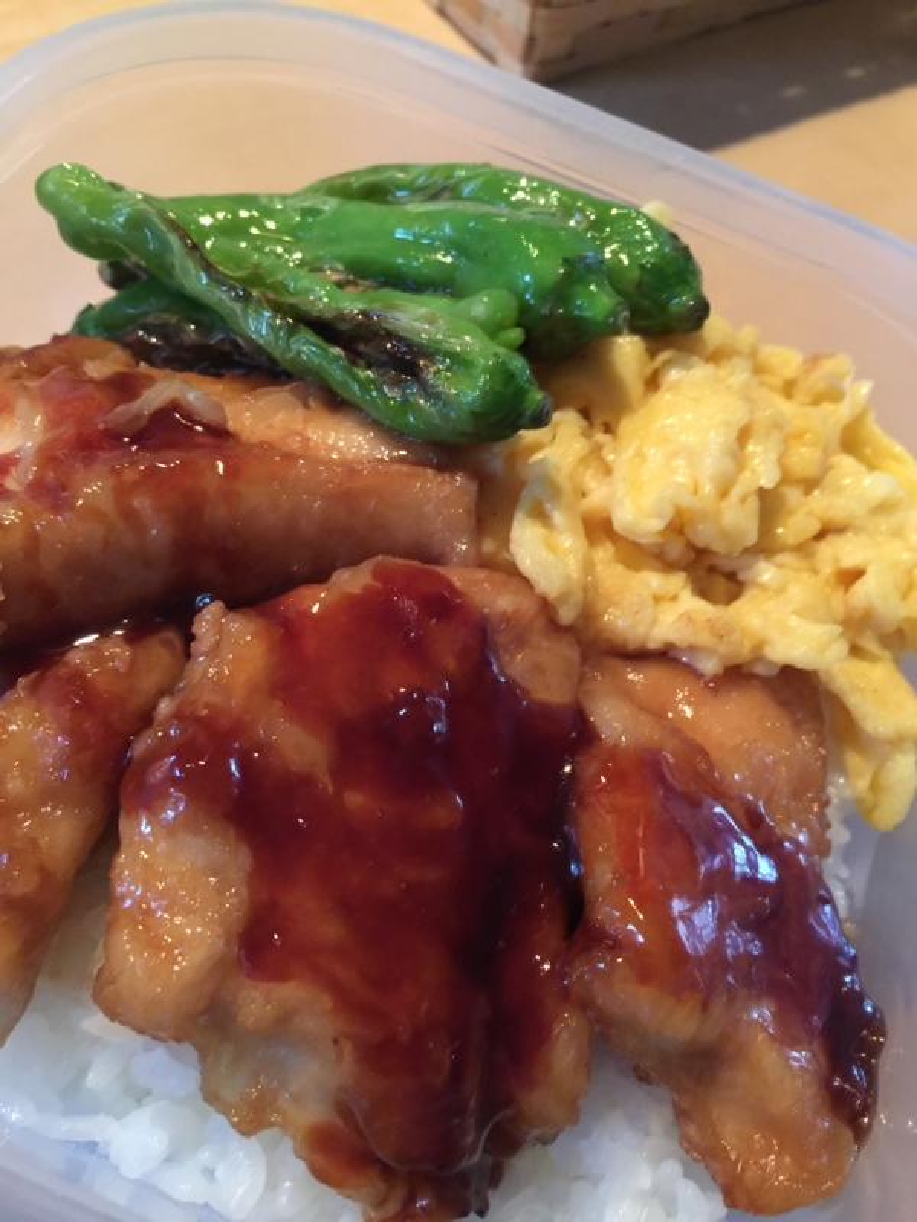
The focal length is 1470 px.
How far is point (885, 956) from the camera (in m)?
0.193
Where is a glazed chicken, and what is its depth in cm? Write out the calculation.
Pixel: (720, 924)
Endpoints: (661, 659), (789, 1209)
Size in pixels = sqrt((789 - 661)^2 + (1209 - 659)^2) = 565 px
Physical size: about 6.2 cm
Distance from the camera = focal length * physical size / size in pixels = 1470 * 6.2 / 565 = 16.1 cm
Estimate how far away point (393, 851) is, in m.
0.149
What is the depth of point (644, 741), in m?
0.165
